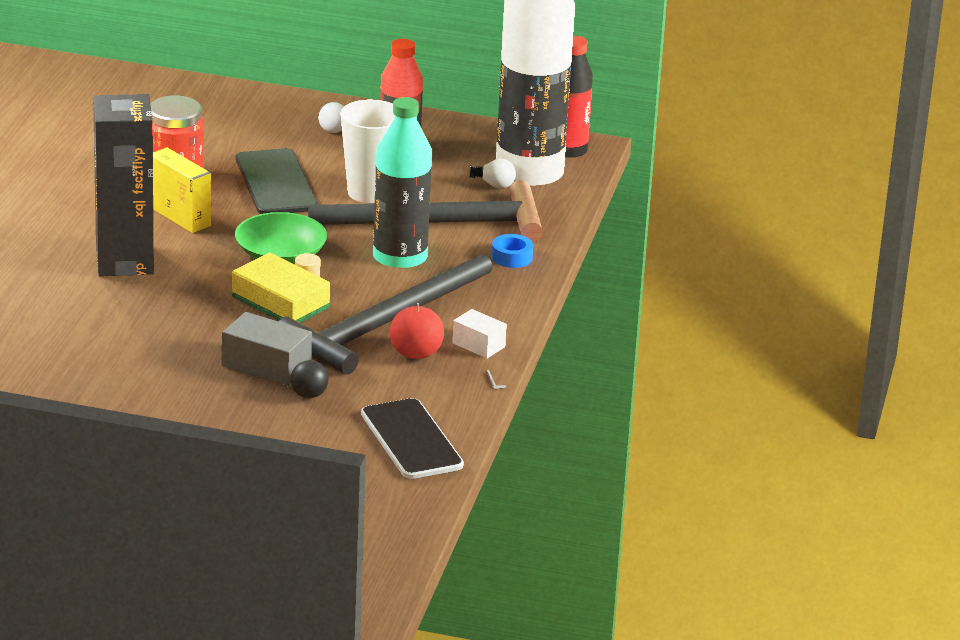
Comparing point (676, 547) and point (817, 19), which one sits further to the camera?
point (817, 19)

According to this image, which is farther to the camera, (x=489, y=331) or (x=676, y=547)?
(x=676, y=547)

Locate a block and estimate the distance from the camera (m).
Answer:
(265, 347), 3.563 m

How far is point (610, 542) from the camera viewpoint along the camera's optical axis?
4605mm

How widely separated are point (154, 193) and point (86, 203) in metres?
0.090

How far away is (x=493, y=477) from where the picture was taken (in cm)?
459.8

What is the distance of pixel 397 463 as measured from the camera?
11.278 ft

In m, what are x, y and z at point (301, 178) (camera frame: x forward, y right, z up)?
(3.984, -0.225, 0.178)

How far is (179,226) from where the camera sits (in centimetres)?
388.1

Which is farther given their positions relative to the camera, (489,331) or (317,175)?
(317,175)

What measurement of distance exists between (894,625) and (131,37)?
1478 mm

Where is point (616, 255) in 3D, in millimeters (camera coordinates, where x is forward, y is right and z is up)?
(4366, 188, 89)

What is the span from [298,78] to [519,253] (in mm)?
656

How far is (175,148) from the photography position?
3911 mm

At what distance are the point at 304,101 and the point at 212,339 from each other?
620 mm

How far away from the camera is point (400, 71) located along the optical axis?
3991 mm

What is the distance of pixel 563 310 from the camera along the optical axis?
4430 mm

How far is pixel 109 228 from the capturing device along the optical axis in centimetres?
373.6
